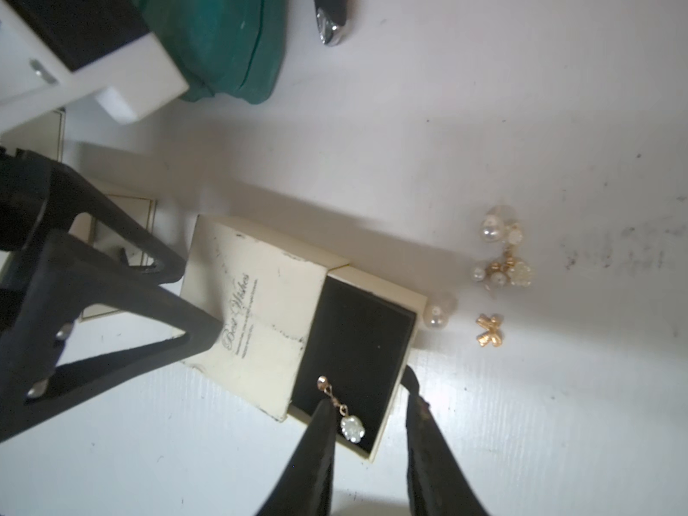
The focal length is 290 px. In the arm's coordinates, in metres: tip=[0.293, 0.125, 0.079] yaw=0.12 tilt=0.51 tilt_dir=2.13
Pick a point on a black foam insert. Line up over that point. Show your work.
Black foam insert: at (360, 327)
Spot straight below the gripper: (381, 375)
Gap right in the image ≈ -0.010 m
Gap up in the image ≈ 0.020 m
Image right, in the arm's axes = (cos(yaw), sin(yaw)) = (cos(0.12), sin(0.12)) = (0.993, 0.120)
Image up, in the arm's axes = (-sin(yaw), cos(yaw)) = (-0.120, 0.993)
Move = gap right × image right + gap up × image up = -0.010 × (0.993, 0.120) + 0.020 × (-0.120, 0.993) = (-0.012, 0.019) m
Goal = tip + move = (0.293, 0.125) + (-0.012, 0.019) = (0.281, 0.144) m
Length of the move = √((-0.012)² + 0.019²) = 0.022 m
Already lined up (within 0.02 m)? 0.022 ≥ 0.02, so no
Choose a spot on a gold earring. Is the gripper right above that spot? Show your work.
Gold earring: at (352, 427)
Spot straight below the gripper: (381, 375)
Gap right in the image ≈ -0.014 m
Gap up in the image ≈ -0.024 m
Image right, in the arm's axes = (cos(yaw), sin(yaw)) = (cos(0.12), sin(0.12)) = (0.993, 0.120)
Image up, in the arm's axes = (-sin(yaw), cos(yaw)) = (-0.120, 0.993)
Move = gap right × image right + gap up × image up = -0.014 × (0.993, 0.120) + (-0.024) × (-0.120, 0.993) = (-0.011, -0.026) m
Goal = tip + move = (0.293, 0.125) + (-0.011, -0.026) = (0.282, 0.099) m
Length of the move = √((-0.011)² + (-0.026)²) = 0.028 m
Lined up (within 0.02 m)? 0.028 ≥ 0.02, so no
